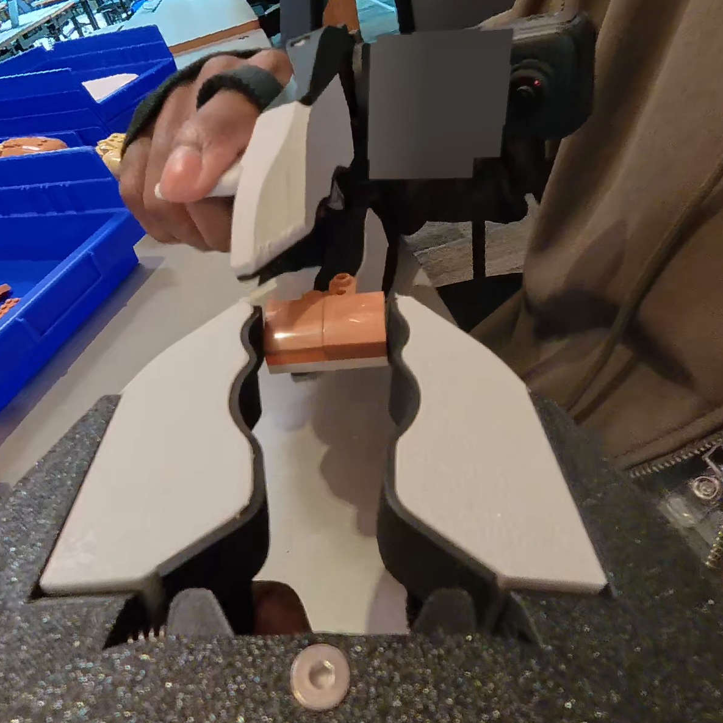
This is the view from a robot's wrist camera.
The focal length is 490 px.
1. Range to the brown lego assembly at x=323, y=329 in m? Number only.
0.126
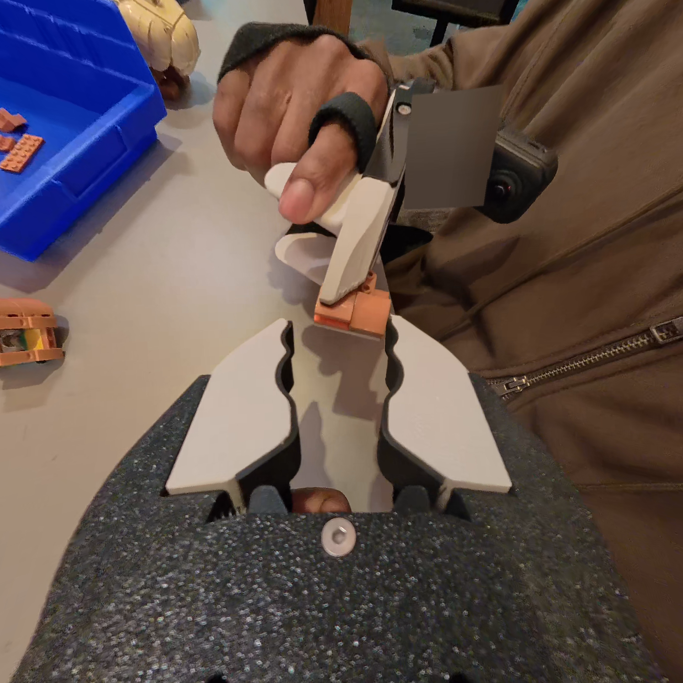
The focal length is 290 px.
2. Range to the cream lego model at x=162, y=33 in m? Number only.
0.288
